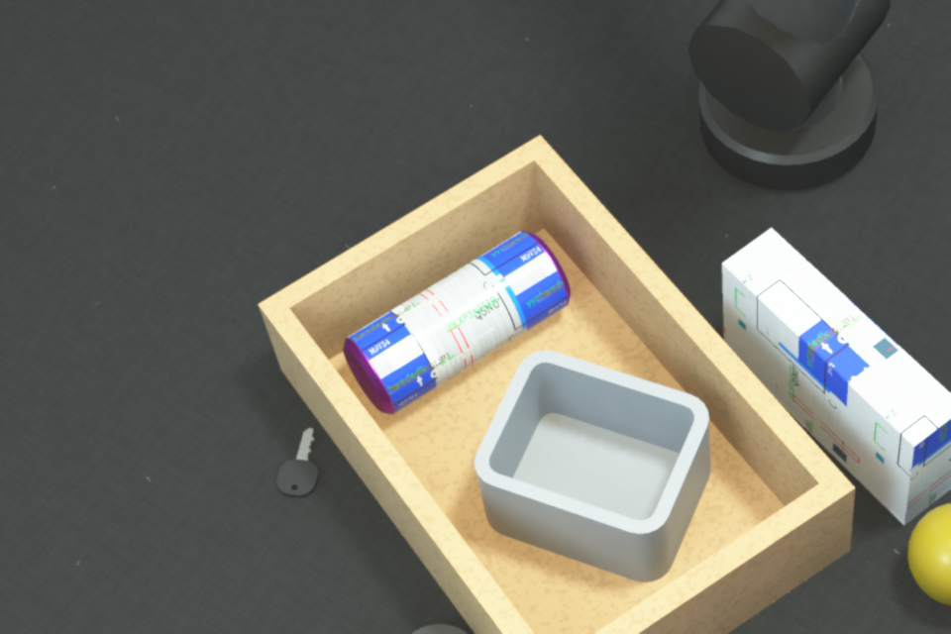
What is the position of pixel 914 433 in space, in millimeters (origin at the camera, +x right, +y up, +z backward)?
(234, -62, -1158)

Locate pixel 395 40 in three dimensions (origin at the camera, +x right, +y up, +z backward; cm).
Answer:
(-5.4, 18.6, -146.6)

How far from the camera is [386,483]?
1.212 metres

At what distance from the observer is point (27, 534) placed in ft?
4.238

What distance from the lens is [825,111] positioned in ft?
4.409

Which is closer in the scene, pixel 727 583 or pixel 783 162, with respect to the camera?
pixel 727 583

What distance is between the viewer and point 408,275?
1.316 metres

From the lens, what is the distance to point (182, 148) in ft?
4.711

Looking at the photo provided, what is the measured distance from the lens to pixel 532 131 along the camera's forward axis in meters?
1.412

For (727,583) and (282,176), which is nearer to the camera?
(727,583)

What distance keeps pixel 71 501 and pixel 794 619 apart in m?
0.432

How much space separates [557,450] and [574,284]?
0.387 feet

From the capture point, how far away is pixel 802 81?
126.5 cm

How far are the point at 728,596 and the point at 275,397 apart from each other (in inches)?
12.45

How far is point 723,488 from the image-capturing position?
1254mm

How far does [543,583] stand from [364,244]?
227mm
